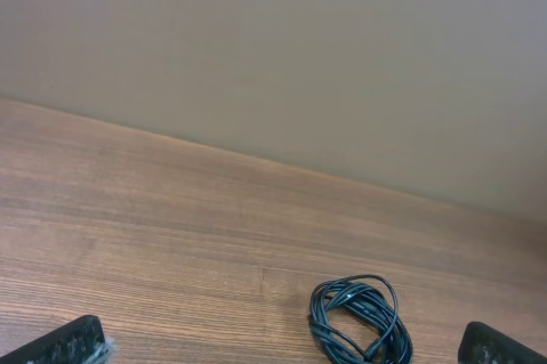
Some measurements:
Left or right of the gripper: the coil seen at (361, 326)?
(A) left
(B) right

(B) right

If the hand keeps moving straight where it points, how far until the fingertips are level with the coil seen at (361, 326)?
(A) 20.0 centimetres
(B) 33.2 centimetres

(A) 20.0 centimetres

